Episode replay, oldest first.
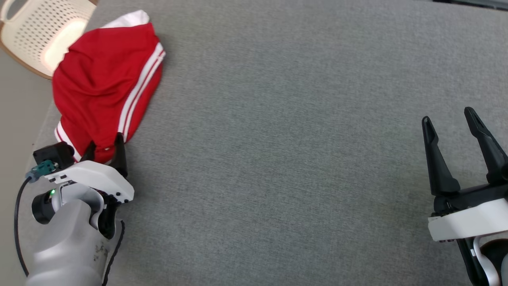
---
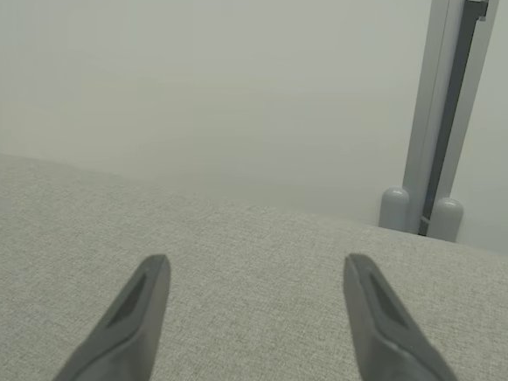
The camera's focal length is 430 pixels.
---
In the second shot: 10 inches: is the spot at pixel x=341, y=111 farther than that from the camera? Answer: Yes.
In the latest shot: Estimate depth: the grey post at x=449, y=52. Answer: 21.3 inches.
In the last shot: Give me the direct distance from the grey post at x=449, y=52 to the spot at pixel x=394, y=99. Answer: 3.3 inches.
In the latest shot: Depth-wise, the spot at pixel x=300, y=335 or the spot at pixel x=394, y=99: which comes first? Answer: The spot at pixel x=300, y=335.
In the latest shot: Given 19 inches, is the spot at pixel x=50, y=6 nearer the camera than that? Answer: No.
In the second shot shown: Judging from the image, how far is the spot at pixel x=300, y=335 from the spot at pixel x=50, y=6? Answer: 30.6 inches.
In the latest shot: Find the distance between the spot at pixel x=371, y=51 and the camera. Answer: 22.6 inches.
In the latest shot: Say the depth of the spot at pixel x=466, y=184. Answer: 23.4 inches.
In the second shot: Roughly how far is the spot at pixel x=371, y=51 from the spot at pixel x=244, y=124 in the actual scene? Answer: 9.0 inches.
